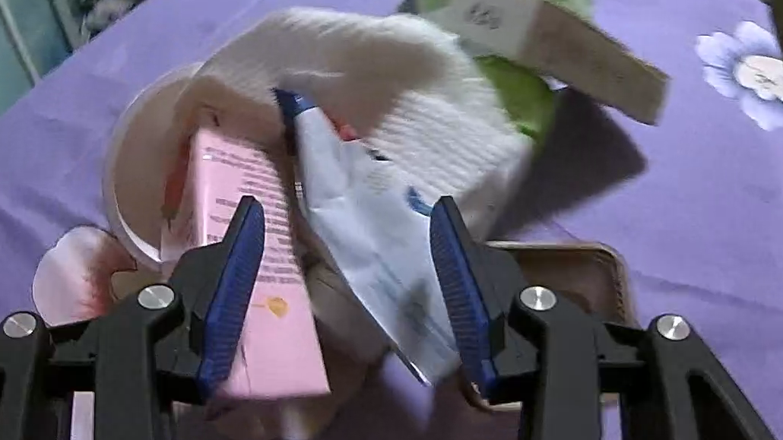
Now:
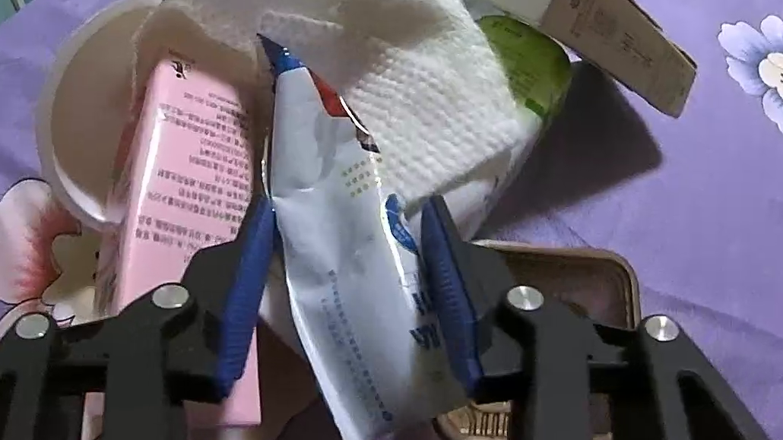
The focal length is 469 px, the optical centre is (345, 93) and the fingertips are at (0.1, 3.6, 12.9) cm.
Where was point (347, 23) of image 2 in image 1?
[355, 72]
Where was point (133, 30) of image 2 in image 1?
[175, 95]
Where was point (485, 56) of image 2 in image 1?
[480, 87]
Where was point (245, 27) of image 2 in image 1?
[269, 85]
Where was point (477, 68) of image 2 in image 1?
[474, 99]
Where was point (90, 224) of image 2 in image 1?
[148, 263]
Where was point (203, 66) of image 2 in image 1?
[235, 115]
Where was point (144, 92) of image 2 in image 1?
[189, 140]
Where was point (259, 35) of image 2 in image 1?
[279, 89]
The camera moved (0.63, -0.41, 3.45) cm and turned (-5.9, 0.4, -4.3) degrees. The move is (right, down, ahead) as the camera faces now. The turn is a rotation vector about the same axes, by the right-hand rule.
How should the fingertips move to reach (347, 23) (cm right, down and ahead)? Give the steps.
Match in image 1: (355, 72)
Lens distortion: small
With the camera's turn undone = (355, 72) rotated by (5.9, -0.4, 4.3) degrees = (355, 24)
Disparity in x = 355 - 347 = 8 px, too small to triangulate
Estimated depth: about 16.4 cm
Right of the camera = (x - centre x) * depth / focal length = (347 - 345) * 16.4 / 469 = 0.1 cm
Down from the camera = (y - centre y) * depth / focal length = (23 - 93) * 16.4 / 469 = -2.4 cm
From the fingertips = (right, down, depth) - fingertips = (0.1, -2.4, 16.4) - (0.1, 3.6, 12.9) = (0.0, -6.0, 3.5) cm
If I closed now, would that point be between the fingertips? no
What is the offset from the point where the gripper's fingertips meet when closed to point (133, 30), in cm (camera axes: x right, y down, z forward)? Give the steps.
Match in image 1: (175, 95)
Lens distortion: too large to triangulate
Estimated depth: about 14.1 cm
Right of the camera: about -6.9 cm
Down from the camera: about -2.1 cm
From the fingertips = (right, down, depth) - fingertips = (-6.9, -2.1, 14.1) - (0.1, 3.6, 12.9) = (-7.0, -5.7, 1.2) cm
If I closed now, would that point be between the fingertips? no
